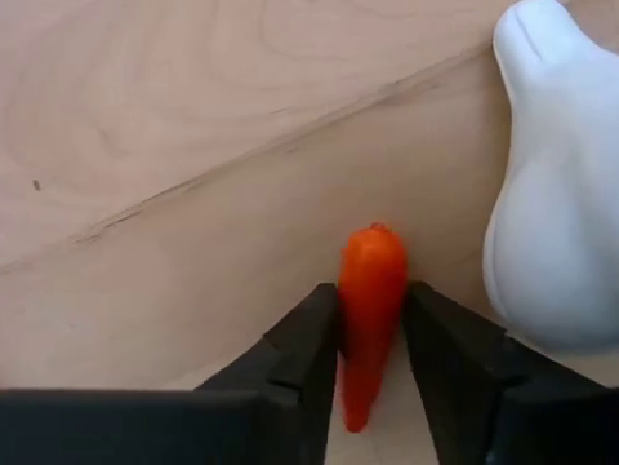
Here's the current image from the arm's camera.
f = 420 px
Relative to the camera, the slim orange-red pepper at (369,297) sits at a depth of 9 centimetres.
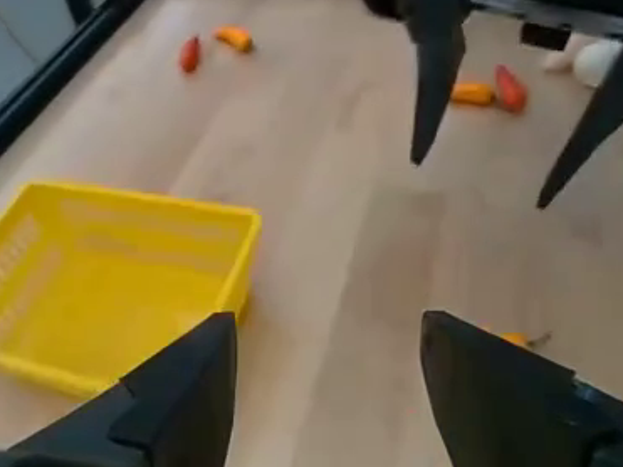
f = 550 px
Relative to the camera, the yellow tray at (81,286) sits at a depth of 33 centimetres.
